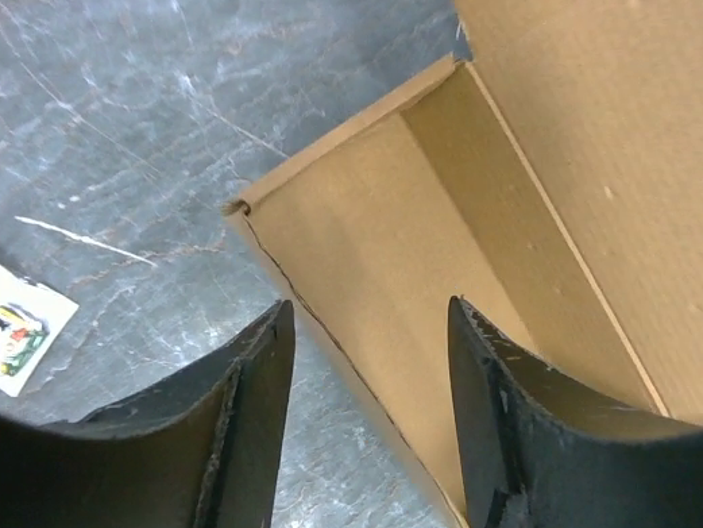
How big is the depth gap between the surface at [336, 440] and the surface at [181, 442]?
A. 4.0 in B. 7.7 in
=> B. 7.7 in
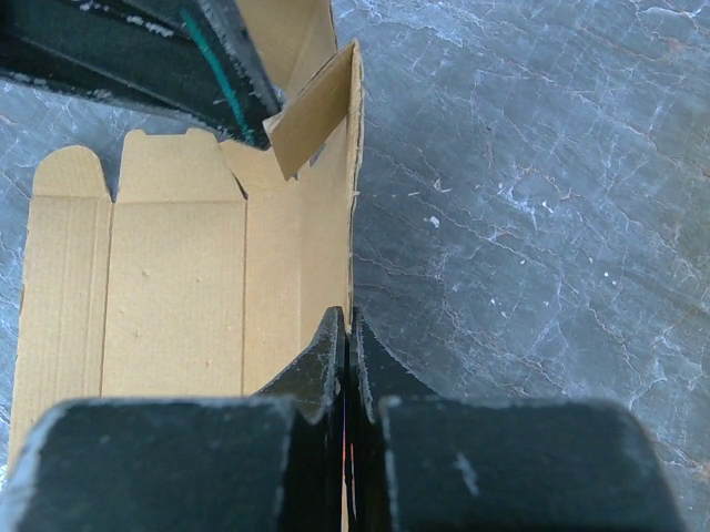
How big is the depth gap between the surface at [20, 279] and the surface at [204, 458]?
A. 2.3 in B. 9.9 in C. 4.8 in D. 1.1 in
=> B. 9.9 in
